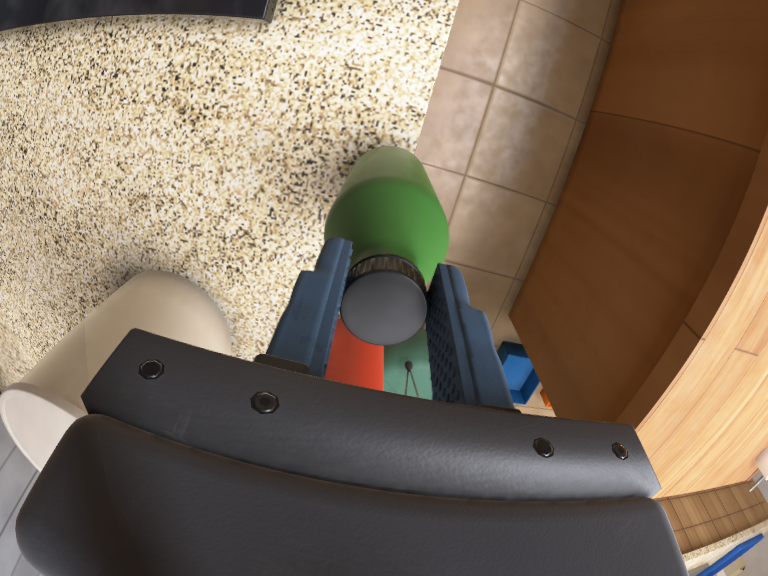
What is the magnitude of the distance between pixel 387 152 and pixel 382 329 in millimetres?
176

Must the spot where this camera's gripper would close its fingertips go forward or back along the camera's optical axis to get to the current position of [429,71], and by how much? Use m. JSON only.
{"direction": "forward", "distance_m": 0.137}

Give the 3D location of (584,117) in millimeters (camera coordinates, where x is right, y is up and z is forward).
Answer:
(694, 590, 1107)

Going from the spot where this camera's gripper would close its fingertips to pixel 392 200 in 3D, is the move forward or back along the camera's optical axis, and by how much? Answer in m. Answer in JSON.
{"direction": "forward", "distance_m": 0.028}

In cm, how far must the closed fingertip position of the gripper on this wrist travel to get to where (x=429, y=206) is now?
5.5

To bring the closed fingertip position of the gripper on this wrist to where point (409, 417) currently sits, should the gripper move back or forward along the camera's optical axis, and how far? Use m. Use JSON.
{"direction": "back", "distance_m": 0.090}

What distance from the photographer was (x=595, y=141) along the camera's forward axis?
1.05 meters

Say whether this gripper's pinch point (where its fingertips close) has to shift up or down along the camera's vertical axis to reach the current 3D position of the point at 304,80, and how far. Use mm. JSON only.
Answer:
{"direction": "up", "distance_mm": 173}

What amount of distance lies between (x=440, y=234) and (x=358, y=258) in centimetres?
5.0

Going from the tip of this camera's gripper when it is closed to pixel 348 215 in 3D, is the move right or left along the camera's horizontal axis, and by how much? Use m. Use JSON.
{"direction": "left", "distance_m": 0.020}

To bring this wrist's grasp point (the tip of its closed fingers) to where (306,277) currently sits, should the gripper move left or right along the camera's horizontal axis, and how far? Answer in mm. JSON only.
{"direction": "left", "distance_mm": 26}

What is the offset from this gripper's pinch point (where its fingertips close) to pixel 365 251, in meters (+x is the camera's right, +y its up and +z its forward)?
(-0.010, 0.010, 0.012)

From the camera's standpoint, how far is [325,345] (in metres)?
0.09

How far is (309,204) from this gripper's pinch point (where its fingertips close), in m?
0.22

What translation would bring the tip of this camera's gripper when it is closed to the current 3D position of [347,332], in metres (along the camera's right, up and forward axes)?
(-0.038, -0.050, 0.224)

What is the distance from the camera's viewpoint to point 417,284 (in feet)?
0.45

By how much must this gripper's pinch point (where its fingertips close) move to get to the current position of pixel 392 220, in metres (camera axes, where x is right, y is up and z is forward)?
(0.002, 0.025, 0.020)

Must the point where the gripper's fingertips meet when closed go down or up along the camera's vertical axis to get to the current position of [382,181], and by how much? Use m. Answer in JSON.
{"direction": "up", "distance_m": 0.048}

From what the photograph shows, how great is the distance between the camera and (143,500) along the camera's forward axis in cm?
3.7

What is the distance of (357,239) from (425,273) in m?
0.04
